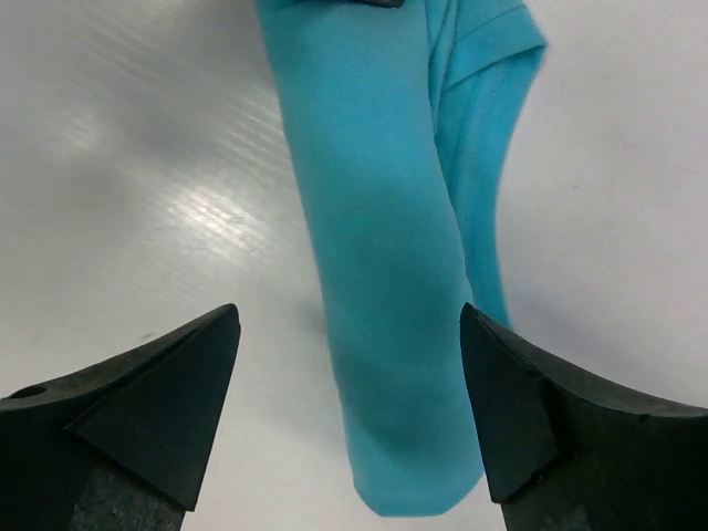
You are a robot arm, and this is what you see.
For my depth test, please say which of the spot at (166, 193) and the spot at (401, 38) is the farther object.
The spot at (166, 193)

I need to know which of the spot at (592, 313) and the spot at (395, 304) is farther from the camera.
The spot at (592, 313)

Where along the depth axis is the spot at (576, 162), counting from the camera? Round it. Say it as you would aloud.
Twenty centimetres

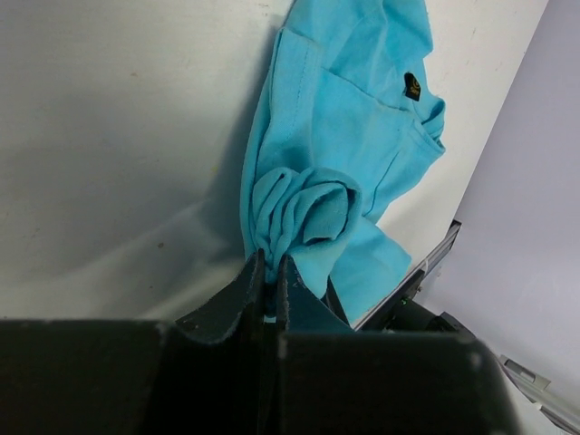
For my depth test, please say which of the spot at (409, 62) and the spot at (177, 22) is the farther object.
The spot at (409, 62)

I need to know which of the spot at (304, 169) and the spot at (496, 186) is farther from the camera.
The spot at (496, 186)

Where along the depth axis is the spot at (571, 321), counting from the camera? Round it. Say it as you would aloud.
Sixty-nine centimetres

